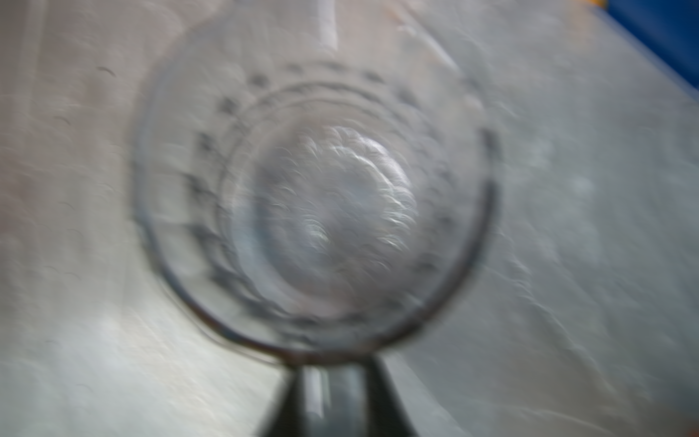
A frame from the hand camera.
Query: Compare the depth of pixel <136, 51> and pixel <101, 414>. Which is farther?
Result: pixel <136, 51>
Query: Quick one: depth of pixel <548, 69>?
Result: 16.2 centimeters
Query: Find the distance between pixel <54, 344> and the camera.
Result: 13.2 centimeters
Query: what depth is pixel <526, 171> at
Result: 15.2 centimeters
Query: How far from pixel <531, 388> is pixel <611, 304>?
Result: 6.7 centimeters
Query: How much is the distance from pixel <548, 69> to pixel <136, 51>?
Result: 26.6 centimeters
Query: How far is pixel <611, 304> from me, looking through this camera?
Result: 14.4 centimeters
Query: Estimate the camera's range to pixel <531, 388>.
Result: 13.7 centimeters
